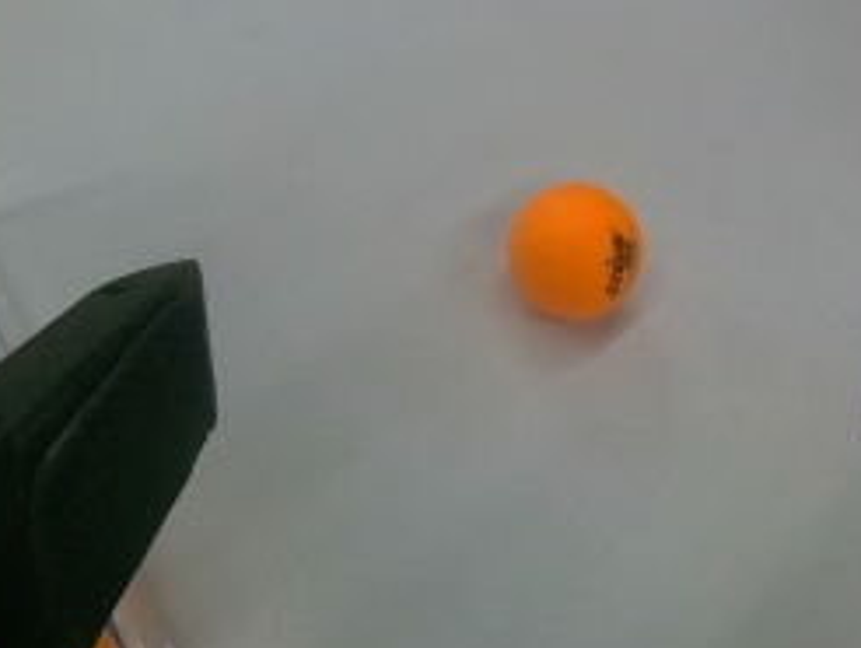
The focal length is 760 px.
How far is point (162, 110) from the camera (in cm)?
26.3
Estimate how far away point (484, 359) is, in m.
0.23
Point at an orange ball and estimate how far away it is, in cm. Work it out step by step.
Position in the image: (575, 243)
Edges: (509, 252), (642, 252)
Size in pixels = 642 − 509 = 133 px
Actual size ≈ 3.7 cm
Distance = focal length × actual size / size in pixels = 760 × 3.7 / 133 = 21.1 cm
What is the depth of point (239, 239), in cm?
23.9
